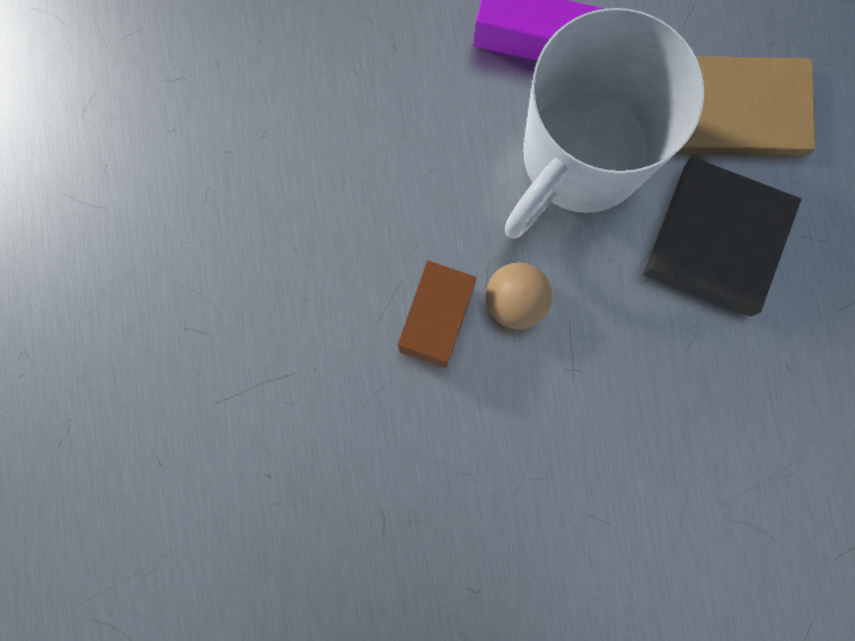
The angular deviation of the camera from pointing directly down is 8°.
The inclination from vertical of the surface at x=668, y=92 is 3°.
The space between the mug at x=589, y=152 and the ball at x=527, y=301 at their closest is 1.6 cm.
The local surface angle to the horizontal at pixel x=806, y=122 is 1°.
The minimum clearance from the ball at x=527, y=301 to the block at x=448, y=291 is 0.7 cm.
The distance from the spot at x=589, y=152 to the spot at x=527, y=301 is 11.5 cm.
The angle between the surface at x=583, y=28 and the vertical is 3°.
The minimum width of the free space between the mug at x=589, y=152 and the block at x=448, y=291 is 2.9 cm.
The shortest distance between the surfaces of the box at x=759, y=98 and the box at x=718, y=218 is 0.8 cm.
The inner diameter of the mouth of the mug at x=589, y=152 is 8.7 cm.
